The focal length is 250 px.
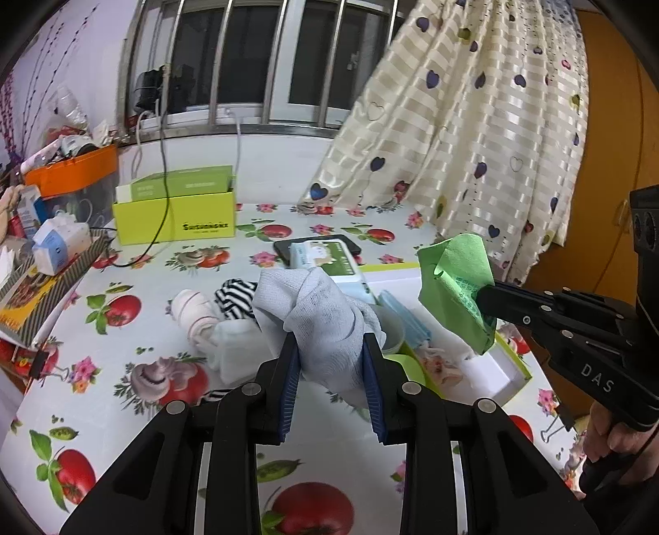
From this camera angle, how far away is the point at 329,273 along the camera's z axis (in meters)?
0.315

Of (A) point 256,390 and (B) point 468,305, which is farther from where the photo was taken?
(B) point 468,305

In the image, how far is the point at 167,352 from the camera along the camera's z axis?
0.248 metres

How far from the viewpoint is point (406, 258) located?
0.517 meters

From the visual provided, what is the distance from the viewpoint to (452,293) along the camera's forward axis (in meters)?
0.147

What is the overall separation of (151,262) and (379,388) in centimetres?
45.5

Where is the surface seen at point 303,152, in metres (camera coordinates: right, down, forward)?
(-0.062, -0.315, 0.586)

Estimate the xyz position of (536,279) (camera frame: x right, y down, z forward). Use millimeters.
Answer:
(862, 12, 785)

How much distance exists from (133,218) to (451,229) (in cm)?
91.9

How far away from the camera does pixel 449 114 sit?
501 millimetres

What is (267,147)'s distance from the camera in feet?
1.846

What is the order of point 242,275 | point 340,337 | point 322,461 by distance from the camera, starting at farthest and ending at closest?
point 242,275 → point 322,461 → point 340,337

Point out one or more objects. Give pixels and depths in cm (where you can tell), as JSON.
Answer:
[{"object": "bright yellow-green box", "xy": [175, 220], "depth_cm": 42.5}, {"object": "table", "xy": [136, 412], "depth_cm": 17.6}, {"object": "striped tray", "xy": [50, 284]}]

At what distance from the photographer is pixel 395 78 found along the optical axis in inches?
18.32

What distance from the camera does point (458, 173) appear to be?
615 mm

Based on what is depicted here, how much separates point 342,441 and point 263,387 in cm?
17.5

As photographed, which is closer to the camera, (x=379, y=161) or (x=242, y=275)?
(x=242, y=275)

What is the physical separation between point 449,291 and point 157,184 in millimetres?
494
